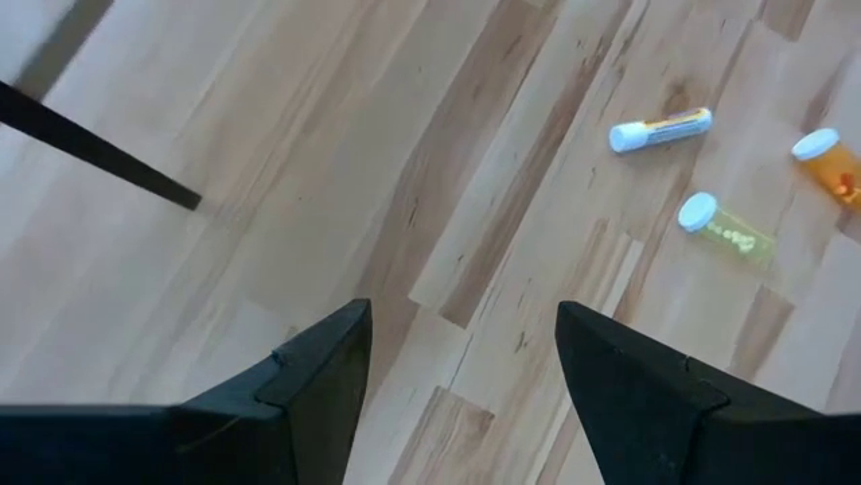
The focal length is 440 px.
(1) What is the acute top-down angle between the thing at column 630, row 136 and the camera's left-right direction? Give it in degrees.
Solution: Roughly 14 deg
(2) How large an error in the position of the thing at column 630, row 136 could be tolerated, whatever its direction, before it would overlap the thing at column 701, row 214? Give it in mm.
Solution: Roughly 40 millimeters
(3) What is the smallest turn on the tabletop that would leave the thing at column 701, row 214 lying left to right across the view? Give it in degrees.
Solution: Roughly 20 deg
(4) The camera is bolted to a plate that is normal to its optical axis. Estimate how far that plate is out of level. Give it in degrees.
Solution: Roughly 9 deg
